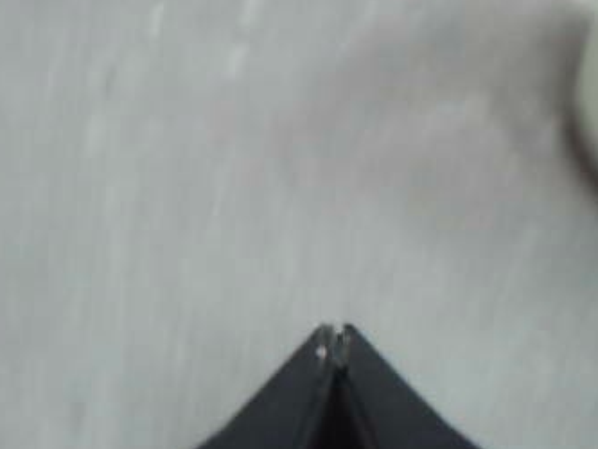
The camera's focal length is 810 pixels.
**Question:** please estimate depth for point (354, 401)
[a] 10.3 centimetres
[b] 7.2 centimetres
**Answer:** a

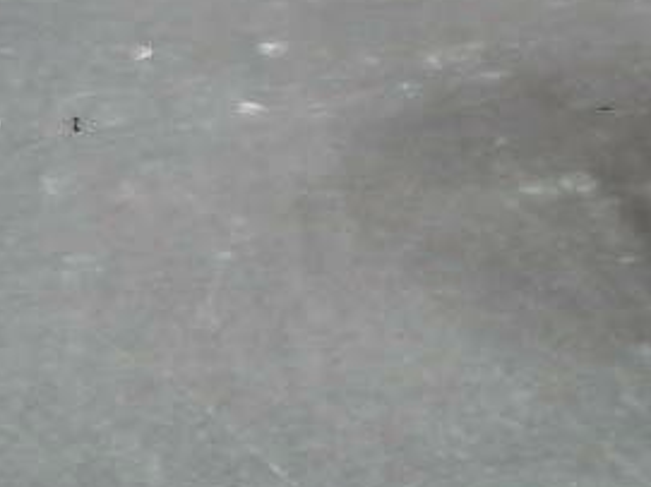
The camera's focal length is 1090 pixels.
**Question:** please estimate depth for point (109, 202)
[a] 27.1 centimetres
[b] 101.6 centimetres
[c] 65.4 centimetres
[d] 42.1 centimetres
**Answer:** d

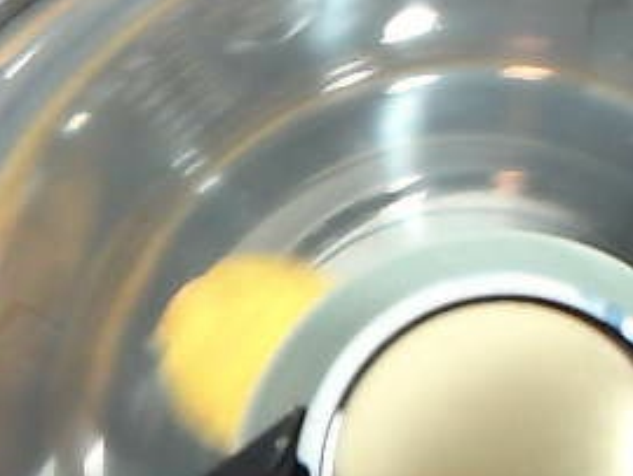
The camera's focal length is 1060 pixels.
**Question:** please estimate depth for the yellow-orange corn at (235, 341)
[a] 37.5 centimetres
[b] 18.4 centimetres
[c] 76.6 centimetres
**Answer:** b

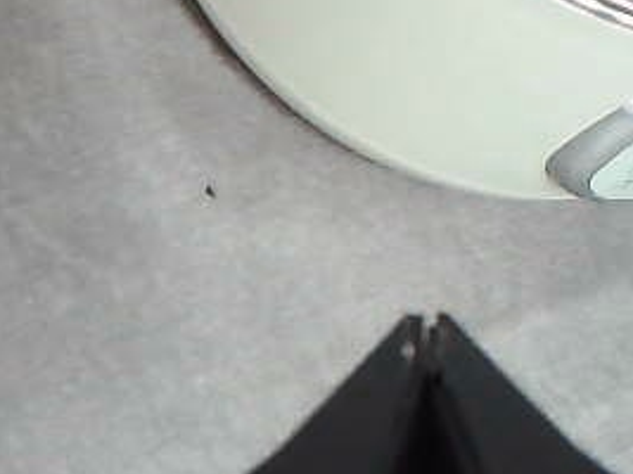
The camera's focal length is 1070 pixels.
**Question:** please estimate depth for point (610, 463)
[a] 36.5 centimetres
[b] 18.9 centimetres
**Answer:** a

